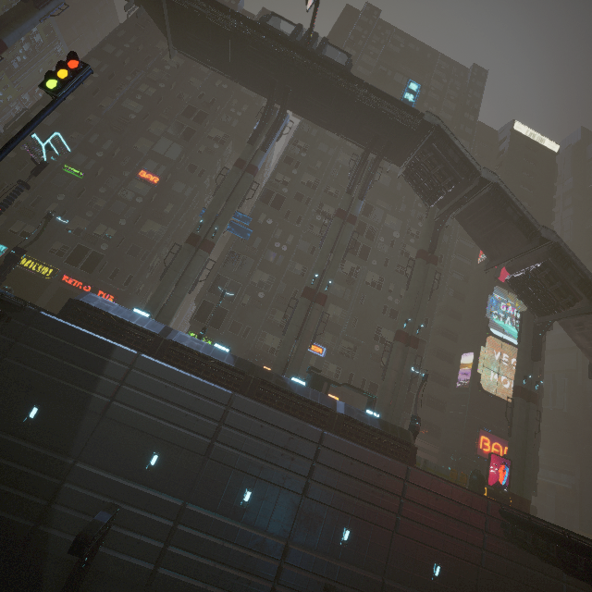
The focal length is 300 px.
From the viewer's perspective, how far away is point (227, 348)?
808 inches

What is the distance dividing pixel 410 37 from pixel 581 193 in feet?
176

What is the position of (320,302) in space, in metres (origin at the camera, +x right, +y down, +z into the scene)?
(2.11, 0.52, 25.47)

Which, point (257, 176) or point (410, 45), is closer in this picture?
point (257, 176)

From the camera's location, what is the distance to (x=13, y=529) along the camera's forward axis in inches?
544

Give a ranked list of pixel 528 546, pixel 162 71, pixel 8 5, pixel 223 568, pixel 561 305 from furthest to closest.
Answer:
pixel 8 5 → pixel 162 71 → pixel 561 305 → pixel 528 546 → pixel 223 568

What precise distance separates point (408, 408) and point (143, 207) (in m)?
34.1

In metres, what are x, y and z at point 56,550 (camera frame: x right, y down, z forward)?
(-11.27, 12.01, 13.95)

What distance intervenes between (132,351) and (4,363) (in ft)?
20.2

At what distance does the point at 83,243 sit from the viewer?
2773 cm

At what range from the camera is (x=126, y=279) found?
2927 centimetres

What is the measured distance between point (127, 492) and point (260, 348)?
16.5m

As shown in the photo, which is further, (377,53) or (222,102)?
(377,53)

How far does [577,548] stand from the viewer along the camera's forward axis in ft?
49.0

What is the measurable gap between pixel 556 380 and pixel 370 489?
55346 mm

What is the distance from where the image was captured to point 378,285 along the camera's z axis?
35.5 meters

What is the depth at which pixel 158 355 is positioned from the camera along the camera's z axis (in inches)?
704

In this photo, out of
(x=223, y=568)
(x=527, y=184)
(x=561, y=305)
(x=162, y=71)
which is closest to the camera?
(x=223, y=568)

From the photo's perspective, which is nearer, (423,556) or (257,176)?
(423,556)

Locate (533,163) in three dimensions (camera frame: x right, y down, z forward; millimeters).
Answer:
(38951, -21791, 48594)

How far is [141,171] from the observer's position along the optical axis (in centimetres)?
3122

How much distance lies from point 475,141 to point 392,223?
23.9m

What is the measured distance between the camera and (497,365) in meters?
34.4
